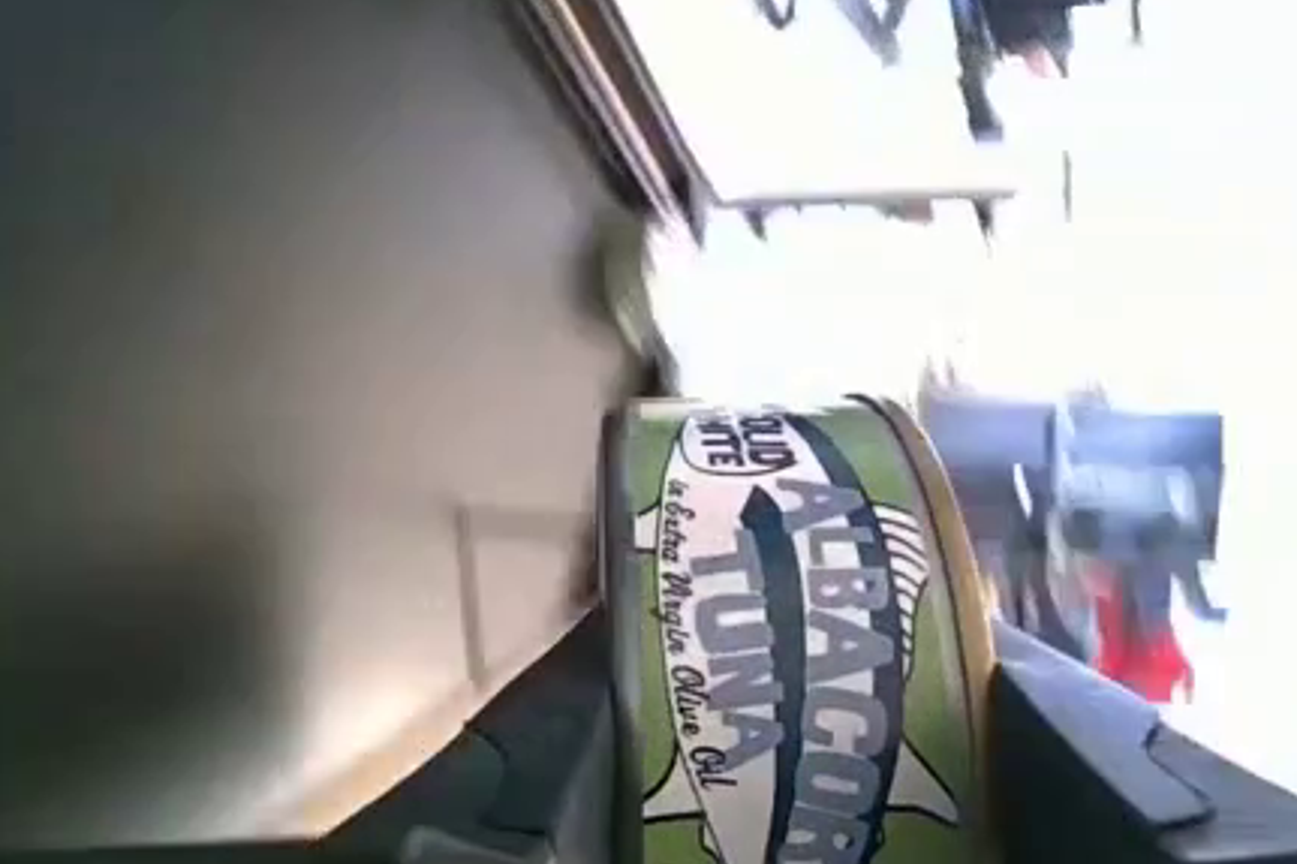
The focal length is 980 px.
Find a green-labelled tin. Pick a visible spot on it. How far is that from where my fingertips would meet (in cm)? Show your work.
Where the fingertips would meet: at (799, 647), depth ≈ 10.9 cm
Green-labelled tin: at (777, 684), depth ≈ 8.0 cm
Forward = object depth - fingertip depth = 8.0 - 10.9 = -2.9 cm
Right of the fingertips ≈ -0.5 cm
Down from the fingertips ≈ -0.2 cm
Distance = sqrt(forward^2 + right^2 + down^2) = sqrt((-2.9)^2 + (-0.5)^2 + (-0.2)^2) = 2.9 cm
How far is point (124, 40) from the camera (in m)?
0.332
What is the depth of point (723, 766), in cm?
7.8
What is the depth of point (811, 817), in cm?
7.7
